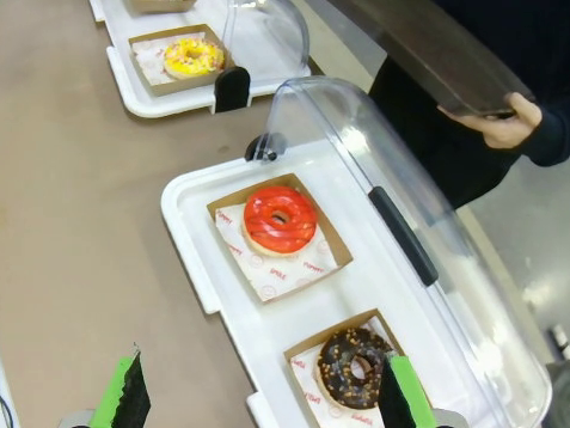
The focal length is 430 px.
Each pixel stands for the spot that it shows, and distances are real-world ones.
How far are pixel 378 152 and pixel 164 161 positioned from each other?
11.74 inches

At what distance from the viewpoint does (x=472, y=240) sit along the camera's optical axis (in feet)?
1.30

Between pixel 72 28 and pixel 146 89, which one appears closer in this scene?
pixel 146 89

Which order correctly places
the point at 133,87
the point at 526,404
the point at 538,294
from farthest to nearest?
1. the point at 538,294
2. the point at 133,87
3. the point at 526,404

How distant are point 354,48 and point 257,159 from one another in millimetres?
2060

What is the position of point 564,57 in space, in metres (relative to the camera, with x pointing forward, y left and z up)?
(0.528, -0.422, 0.240)

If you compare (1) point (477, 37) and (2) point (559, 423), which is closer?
(1) point (477, 37)

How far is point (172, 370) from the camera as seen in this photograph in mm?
433

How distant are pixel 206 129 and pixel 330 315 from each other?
316mm

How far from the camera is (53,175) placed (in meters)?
0.52

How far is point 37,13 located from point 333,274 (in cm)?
74.6

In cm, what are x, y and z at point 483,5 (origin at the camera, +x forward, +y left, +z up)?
(58.6, -31.8, 33.4)

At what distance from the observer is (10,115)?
56.1 cm

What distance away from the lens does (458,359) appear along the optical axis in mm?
508

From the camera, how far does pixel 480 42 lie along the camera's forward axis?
60.9 centimetres

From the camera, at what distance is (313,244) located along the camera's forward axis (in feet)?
1.73

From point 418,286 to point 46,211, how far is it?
0.49 metres

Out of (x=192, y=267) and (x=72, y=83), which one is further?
(x=72, y=83)

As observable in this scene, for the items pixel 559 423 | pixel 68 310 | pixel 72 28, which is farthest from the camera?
pixel 559 423

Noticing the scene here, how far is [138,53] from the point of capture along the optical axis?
0.66 metres

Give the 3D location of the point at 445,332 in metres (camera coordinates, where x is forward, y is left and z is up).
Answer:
(0.521, -0.209, -0.150)

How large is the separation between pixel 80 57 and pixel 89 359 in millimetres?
504

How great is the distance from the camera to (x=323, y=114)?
421mm
